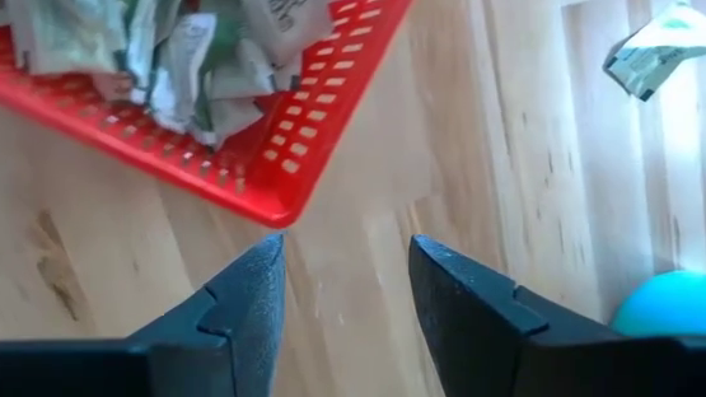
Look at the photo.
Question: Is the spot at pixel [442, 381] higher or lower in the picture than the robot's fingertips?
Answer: Lower.

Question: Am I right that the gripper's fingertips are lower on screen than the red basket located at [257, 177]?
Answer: Yes.

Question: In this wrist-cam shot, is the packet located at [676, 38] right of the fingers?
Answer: Yes.

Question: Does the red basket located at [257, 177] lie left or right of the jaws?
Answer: left

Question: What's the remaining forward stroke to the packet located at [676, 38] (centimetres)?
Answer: 15.4

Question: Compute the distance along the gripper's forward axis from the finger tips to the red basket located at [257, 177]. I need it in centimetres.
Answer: 6.1

